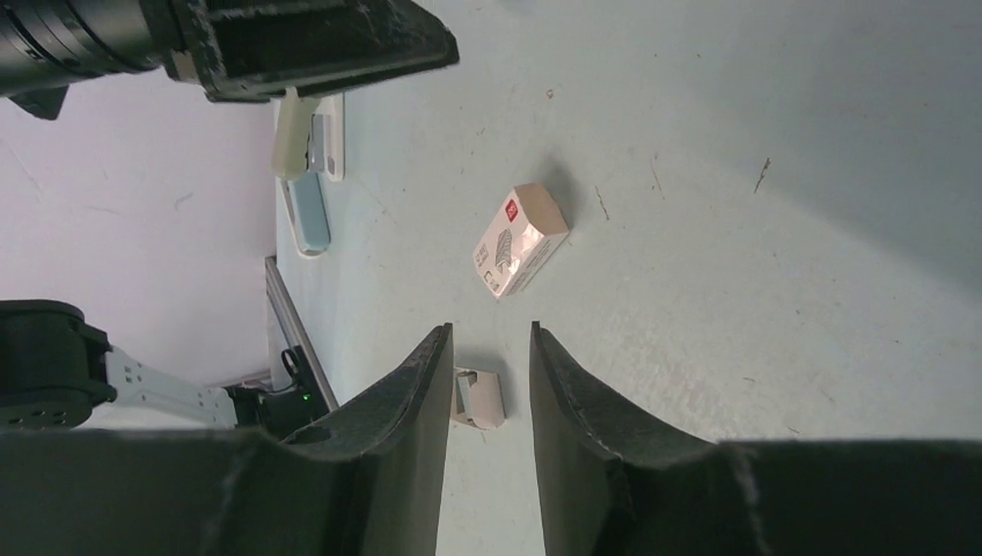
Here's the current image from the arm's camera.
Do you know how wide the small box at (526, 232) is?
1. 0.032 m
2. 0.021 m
1

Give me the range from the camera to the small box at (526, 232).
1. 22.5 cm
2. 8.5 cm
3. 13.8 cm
1

